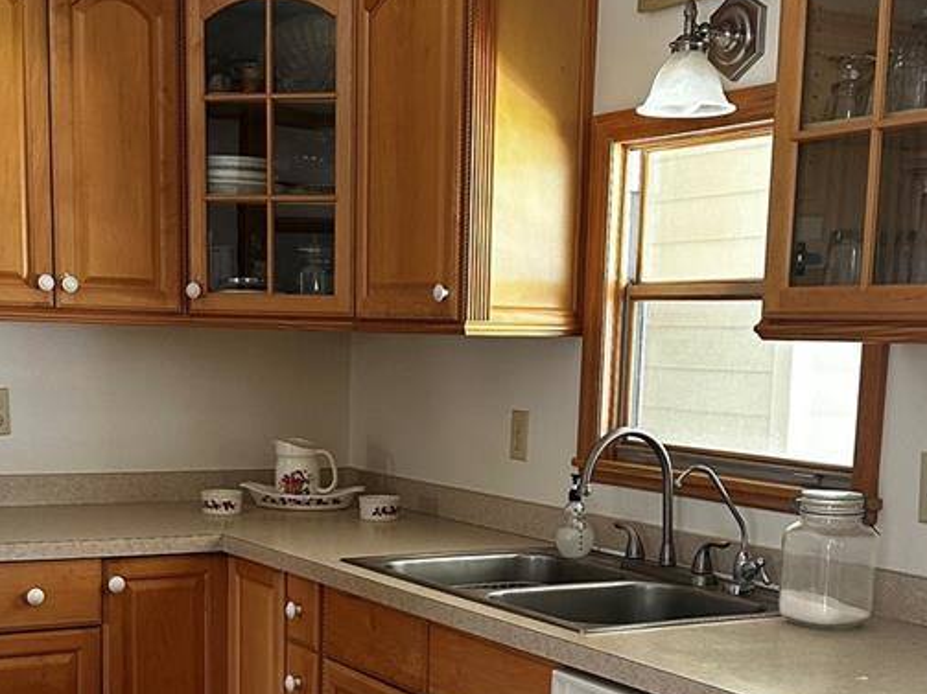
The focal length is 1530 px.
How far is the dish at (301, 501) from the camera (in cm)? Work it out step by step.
Opposite edges: (240, 488), (361, 490)
Physical span ~ 31.4 cm
Span in the image = sqrt((361 - 240)**2 + (490 - 488)**2) = 121 px
Depth = focal length * physical span / span in the image = 1530 * 31.4 / 121 = 397.0 cm
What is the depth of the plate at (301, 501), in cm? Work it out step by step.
Opposite edges: (246, 496), (358, 499)
Physical span ~ 29.2 cm
Span in the image = sqrt((358 - 246)**2 + (499 - 496)**2) = 112 px
Depth = focal length * physical span / span in the image = 1530 * 29.2 / 112 = 398.9 cm
